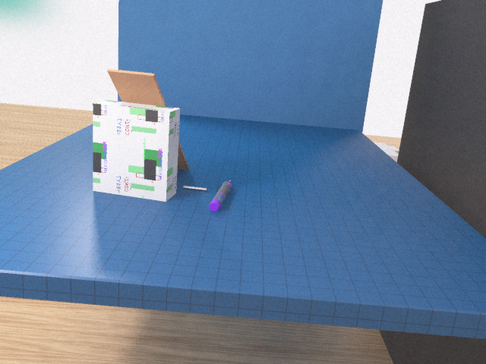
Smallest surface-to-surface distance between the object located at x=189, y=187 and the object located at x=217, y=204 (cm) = 2.2
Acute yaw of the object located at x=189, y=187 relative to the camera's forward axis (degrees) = 86
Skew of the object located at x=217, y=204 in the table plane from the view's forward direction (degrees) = 6
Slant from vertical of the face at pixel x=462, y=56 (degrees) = 0
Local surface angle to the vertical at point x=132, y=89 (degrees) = 46
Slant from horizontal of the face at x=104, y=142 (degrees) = 90
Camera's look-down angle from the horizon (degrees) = 16
